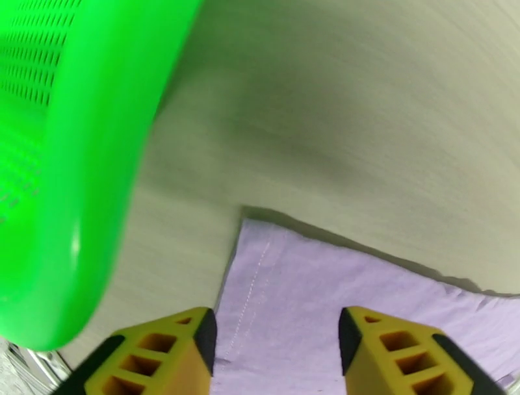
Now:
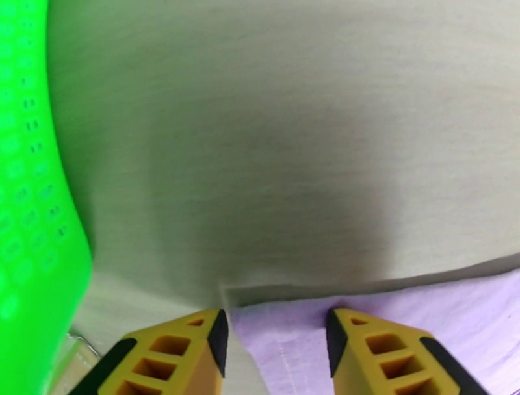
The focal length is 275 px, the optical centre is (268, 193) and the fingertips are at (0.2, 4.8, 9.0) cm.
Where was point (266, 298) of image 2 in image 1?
[269, 220]
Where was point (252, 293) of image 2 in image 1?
[260, 211]
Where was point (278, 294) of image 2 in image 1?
[279, 219]
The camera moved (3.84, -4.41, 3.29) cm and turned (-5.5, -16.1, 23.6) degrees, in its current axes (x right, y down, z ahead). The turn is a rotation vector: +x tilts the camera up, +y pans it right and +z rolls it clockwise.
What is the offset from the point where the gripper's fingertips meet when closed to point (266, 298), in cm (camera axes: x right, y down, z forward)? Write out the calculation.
In image 1: (269, 220)
Lens distortion: small
With the camera's turn undone = (269, 220) rotated by (5.5, 16.1, -23.6) degrees = (352, 176)
Shift in y = 176 - 298 = -122 px
Pixels from centre = 176 - 193 = -17 px
Depth = (focal length * move down - pixels from centre * move ahead) / shift = (275 * (-4.41) - (-17) * 3.29) / (-122) = (-1212.75 - (-55.93)) / (-122) = -1156.82 / (-122) = 9.5 cm
Right of the camera ≈ 0.0 cm
Down from the camera ≈ 3.8 cm
Offset = (right, down, depth) - fingertips = (0.0, 3.8, 9.5) - (0.2, 4.8, 9.0) = (-0.2, -1.0, 0.5) cm
Between the fingers? maybe
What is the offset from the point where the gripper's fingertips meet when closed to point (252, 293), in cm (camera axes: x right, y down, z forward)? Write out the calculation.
In image 1: (260, 211)
Lens distortion: small
With the camera's turn undone = (260, 211) rotated by (5.5, 16.1, -23.6) degrees = (339, 171)
Shift in y = 171 - 293 = -122 px
Pixels from centre = 171 - 193 = -22 px
Depth = (focal length * move down - pixels from centre * move ahead) / shift = (275 * (-4.41) - (-22) * 3.29) / (-122) = (-1212.75 - (-72.38)) / (-122) = -1140.37 / (-122) = 9.3 cm
Right of the camera ≈ -0.6 cm
Down from the camera ≈ 3.6 cm
Offset = (right, down, depth) - fingertips = (-0.6, 3.6, 9.3) - (0.2, 4.8, 9.0) = (-0.8, -1.2, 0.3) cm
Between the fingers? maybe
